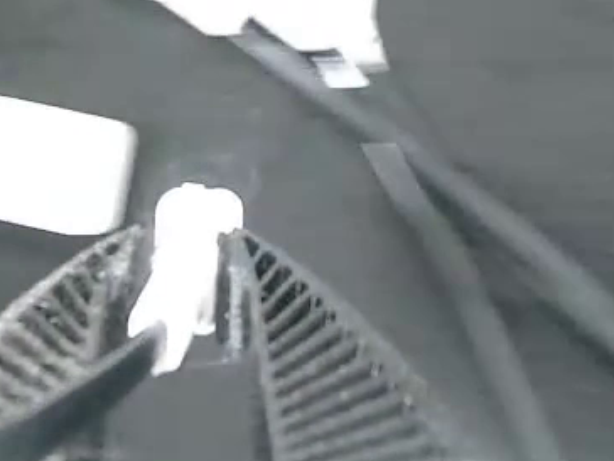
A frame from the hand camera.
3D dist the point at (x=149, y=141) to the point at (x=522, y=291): 107 millimeters
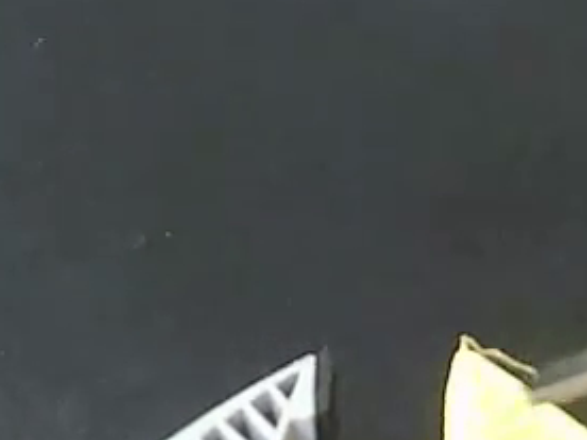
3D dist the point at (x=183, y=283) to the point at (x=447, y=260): 75 millimeters
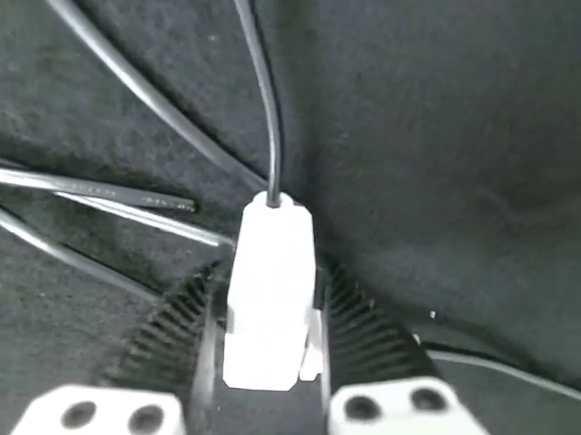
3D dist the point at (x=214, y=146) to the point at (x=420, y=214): 61 millimeters
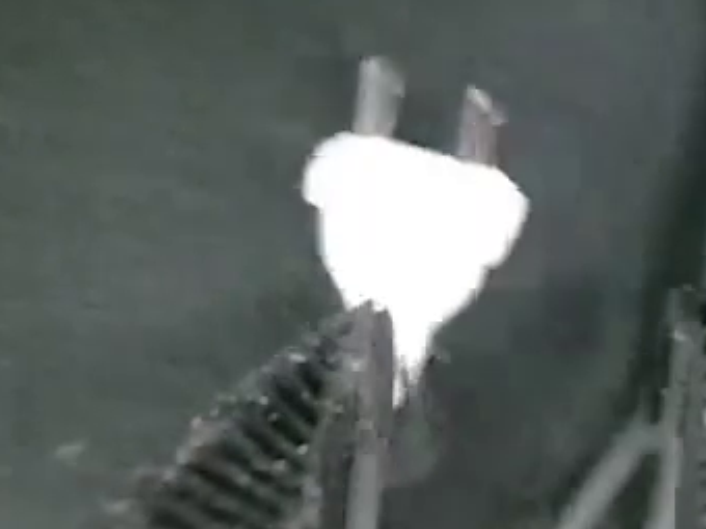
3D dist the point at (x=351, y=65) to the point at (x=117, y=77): 30 millimeters
